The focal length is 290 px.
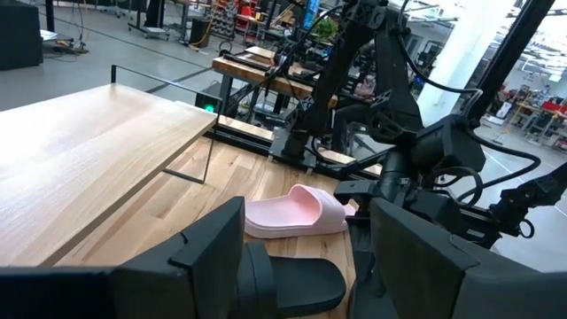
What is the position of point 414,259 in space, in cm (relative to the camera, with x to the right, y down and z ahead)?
(3.4, 2.5, 7.5)

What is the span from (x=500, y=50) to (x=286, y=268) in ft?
2.010

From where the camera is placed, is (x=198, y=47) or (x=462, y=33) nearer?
(x=462, y=33)

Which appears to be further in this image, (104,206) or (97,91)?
(97,91)

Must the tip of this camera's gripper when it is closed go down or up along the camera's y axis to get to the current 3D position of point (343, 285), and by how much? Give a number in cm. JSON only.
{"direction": "down", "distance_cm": 15.8}

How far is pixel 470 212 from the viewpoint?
0.791 meters

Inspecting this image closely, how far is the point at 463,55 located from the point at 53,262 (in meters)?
4.587

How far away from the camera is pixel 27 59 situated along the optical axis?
2.799 metres

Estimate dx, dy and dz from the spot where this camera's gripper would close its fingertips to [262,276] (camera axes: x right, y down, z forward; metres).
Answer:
(-0.038, 0.120, 0.239)

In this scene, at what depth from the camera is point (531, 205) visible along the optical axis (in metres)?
0.722

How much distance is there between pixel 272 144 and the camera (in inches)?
31.23

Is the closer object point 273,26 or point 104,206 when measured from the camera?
point 104,206

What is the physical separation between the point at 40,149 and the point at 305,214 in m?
0.397

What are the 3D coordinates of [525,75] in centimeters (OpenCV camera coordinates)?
(378.1, -135.6, 446.6)

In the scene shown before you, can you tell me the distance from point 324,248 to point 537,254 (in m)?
3.230

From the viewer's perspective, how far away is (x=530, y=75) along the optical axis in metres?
4.436

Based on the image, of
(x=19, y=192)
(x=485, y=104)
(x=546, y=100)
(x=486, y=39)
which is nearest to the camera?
(x=19, y=192)

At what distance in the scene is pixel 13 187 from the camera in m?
0.248

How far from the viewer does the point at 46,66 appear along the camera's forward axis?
9.728 feet

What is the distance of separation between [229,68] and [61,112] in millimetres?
1446

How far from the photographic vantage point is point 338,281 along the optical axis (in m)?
0.414

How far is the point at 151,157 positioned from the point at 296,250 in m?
0.283

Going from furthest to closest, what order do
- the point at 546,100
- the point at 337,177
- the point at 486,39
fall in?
the point at 546,100 → the point at 486,39 → the point at 337,177

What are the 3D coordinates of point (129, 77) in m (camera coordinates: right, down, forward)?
(-1.747, -0.948, 3.199)

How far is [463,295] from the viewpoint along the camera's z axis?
0.057 m

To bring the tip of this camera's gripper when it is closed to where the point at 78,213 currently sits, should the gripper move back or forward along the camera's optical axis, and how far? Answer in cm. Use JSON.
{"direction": "forward", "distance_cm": 13.3}

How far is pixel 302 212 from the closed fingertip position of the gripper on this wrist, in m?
0.445
